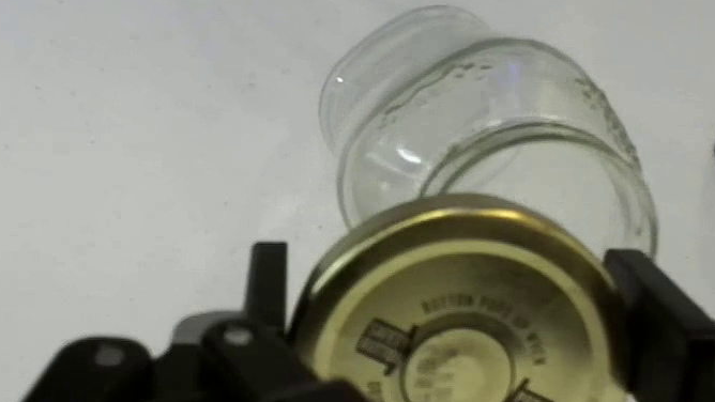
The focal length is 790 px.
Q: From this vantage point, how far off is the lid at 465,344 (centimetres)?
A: 15.0 centimetres
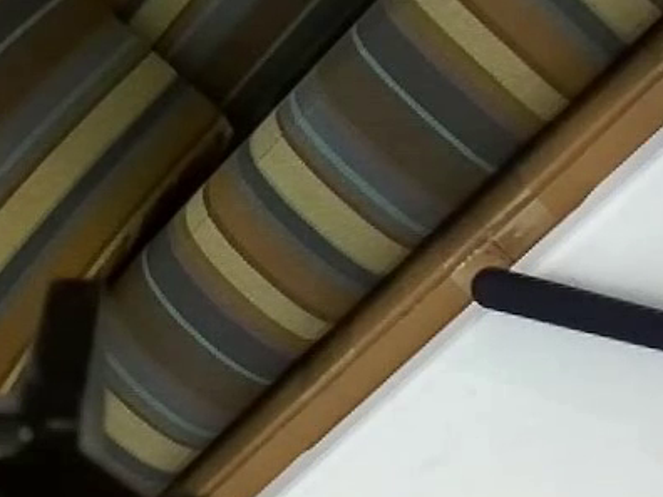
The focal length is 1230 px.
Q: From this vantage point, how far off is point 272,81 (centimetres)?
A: 97.7 centimetres
